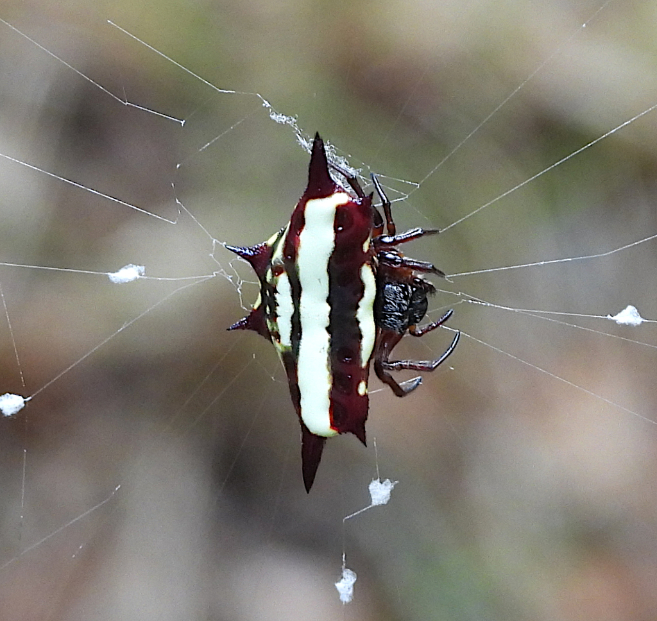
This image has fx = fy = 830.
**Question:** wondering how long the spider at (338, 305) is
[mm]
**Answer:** 12 millimeters

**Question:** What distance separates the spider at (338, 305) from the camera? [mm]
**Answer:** 27 millimeters

